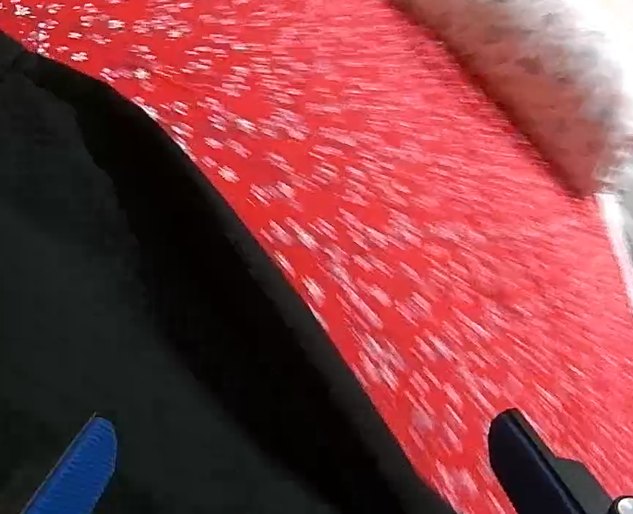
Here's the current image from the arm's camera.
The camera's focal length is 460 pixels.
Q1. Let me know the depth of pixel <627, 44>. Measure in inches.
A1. 32.9

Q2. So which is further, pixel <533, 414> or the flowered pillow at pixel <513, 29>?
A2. flowered pillow at pixel <513, 29>

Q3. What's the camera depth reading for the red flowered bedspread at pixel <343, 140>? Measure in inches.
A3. 15.9

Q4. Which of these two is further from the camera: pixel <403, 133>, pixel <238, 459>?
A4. pixel <403, 133>

